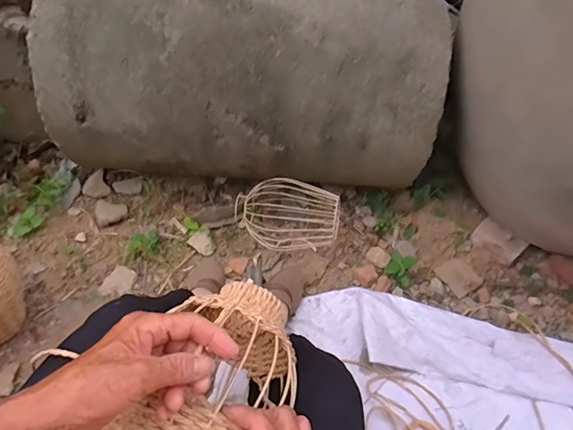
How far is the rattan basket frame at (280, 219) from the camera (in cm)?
105.4
